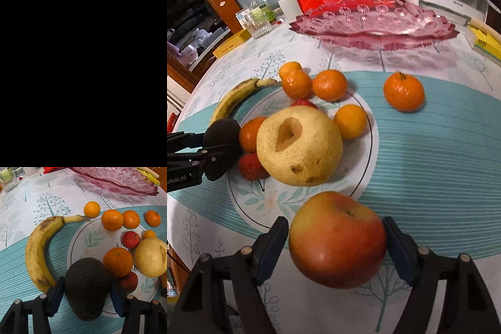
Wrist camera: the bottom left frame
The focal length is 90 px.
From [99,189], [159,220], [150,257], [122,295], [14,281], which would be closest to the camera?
[122,295]

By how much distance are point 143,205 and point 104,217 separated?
18.3cm

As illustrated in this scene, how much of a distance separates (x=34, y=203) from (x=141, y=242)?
0.260m

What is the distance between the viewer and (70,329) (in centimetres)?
10.8

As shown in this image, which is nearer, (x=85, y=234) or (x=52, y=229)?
(x=52, y=229)

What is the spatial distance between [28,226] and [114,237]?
7.04 inches

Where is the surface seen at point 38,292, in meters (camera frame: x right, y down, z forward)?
(-0.075, 0.068, 0.128)

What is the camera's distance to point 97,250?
0.515 ft

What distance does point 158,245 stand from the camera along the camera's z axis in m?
0.102

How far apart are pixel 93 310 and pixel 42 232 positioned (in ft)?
0.427

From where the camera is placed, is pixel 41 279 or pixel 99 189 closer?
pixel 41 279

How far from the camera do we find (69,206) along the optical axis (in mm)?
191

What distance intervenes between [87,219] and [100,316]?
173 millimetres

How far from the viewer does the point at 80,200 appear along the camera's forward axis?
0.654 ft

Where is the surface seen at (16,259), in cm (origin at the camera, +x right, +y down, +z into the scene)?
(-13.1, 1.6, 14.4)

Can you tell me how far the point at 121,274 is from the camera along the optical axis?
11.4 cm

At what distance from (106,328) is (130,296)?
96mm

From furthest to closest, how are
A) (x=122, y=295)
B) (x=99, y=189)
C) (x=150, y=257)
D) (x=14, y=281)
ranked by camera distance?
(x=99, y=189), (x=14, y=281), (x=150, y=257), (x=122, y=295)

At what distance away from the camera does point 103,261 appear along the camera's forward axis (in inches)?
5.08

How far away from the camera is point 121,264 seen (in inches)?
4.45

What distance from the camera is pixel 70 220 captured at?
156 mm

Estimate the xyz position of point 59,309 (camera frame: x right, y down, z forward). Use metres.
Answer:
(-0.038, 0.094, 0.120)

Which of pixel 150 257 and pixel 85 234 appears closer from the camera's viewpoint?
pixel 150 257
